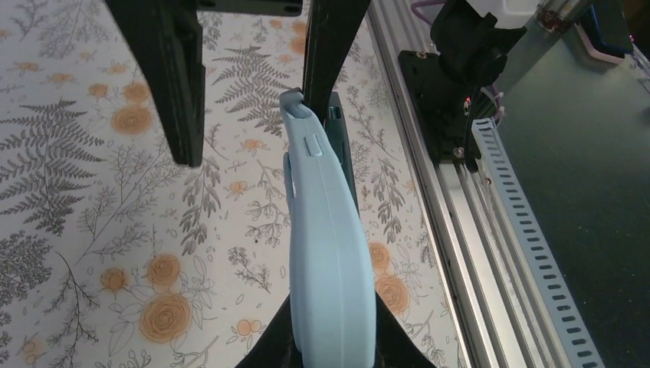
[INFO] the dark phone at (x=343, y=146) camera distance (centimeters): 12.3
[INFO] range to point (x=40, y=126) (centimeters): 33.4
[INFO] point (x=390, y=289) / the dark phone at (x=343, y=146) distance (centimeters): 24.6
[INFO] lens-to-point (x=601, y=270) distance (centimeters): 39.1
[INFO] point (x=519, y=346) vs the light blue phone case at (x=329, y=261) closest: light blue phone case at (x=329, y=261)
